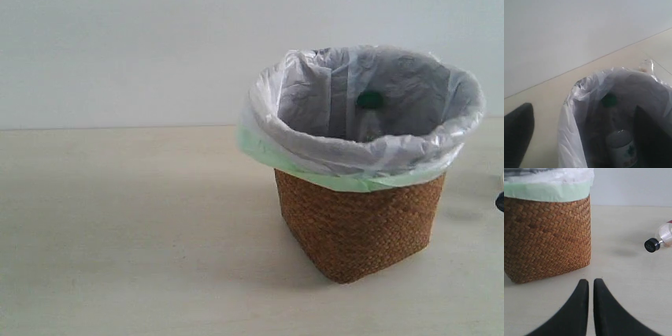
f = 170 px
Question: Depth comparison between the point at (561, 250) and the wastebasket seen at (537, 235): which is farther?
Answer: the point at (561, 250)

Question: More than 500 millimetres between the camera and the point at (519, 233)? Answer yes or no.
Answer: no

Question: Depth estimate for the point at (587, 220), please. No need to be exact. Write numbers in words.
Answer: three hundred twelve millimetres

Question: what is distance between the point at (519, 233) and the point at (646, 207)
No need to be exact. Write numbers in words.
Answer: five hundred two millimetres

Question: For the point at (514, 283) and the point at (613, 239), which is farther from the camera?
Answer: the point at (613, 239)

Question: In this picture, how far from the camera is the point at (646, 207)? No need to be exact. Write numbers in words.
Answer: six hundred twenty-four millimetres

